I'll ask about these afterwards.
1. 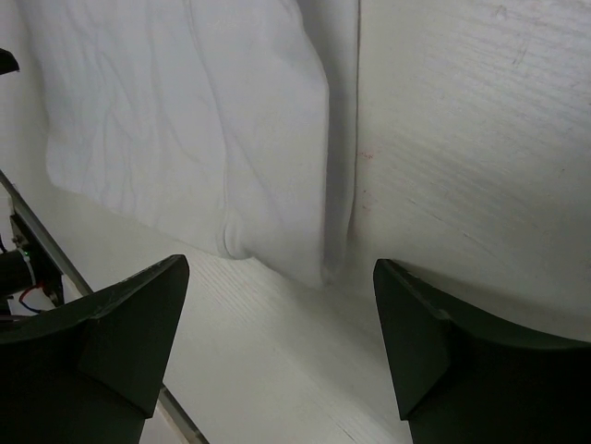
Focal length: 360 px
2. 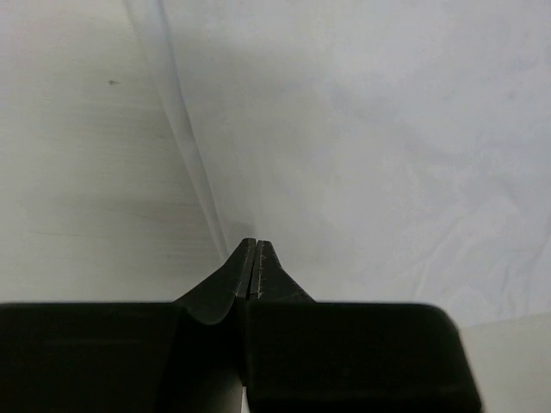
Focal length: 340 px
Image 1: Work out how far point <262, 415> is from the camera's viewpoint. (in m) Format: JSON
{"answer_m": 0.250}
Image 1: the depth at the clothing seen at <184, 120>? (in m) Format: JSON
{"answer_m": 0.209}
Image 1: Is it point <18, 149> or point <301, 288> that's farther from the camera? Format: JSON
{"answer": "point <18, 149>"}
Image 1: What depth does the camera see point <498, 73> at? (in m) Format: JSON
{"answer_m": 0.105}
